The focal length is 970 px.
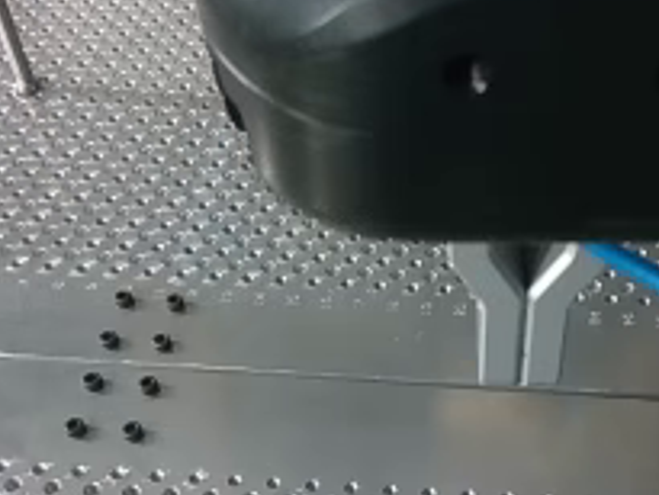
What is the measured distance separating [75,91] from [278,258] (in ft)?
0.75

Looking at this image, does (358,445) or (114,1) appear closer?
(358,445)

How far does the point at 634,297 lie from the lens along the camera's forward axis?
569 mm

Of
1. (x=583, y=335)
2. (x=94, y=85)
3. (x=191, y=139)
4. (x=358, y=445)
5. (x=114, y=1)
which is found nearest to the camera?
(x=358, y=445)

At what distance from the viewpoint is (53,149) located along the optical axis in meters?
0.70

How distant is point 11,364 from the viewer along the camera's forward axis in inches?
22.33

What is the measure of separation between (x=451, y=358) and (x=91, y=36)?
0.41 metres

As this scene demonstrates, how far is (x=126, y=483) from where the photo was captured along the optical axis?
1.664ft

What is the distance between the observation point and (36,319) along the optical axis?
0.59m

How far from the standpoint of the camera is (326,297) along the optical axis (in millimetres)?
586

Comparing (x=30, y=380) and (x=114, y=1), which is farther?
(x=114, y=1)

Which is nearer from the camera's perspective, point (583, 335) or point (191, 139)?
point (583, 335)

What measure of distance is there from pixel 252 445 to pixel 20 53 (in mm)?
359

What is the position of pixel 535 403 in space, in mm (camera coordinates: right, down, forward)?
(112, 85, 521)

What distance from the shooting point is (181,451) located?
51.7cm

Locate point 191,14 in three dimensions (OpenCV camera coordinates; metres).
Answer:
(-0.106, -0.182, 0.801)

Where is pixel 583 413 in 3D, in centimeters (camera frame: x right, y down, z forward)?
(13.7, 9.0, 51.4)

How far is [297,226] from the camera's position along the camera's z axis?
2.067 feet

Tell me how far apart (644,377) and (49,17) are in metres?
0.54

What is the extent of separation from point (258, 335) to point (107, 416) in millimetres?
92

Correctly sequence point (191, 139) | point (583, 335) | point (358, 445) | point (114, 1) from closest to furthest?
point (358, 445)
point (583, 335)
point (191, 139)
point (114, 1)

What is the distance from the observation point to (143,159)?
68.3 centimetres

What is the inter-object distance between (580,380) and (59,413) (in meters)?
0.28
